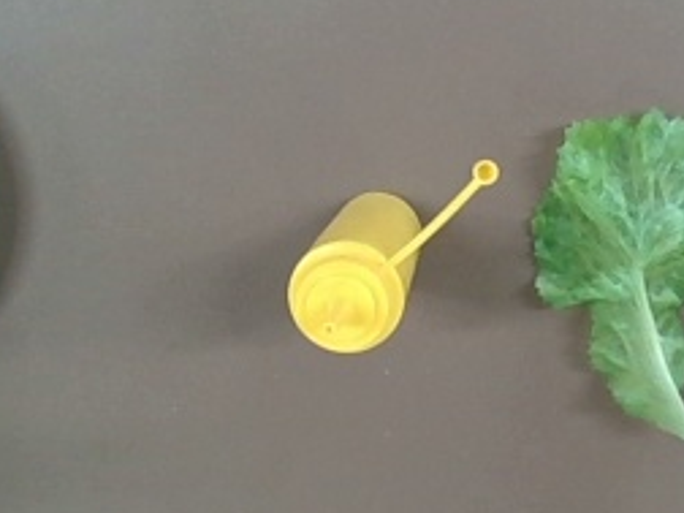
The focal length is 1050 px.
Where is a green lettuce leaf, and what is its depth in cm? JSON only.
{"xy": [644, 215], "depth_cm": 54.4}
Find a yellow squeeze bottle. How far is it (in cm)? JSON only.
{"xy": [348, 291], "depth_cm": 41.8}
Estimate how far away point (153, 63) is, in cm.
55.1
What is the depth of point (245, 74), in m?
0.551
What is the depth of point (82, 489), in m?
0.600
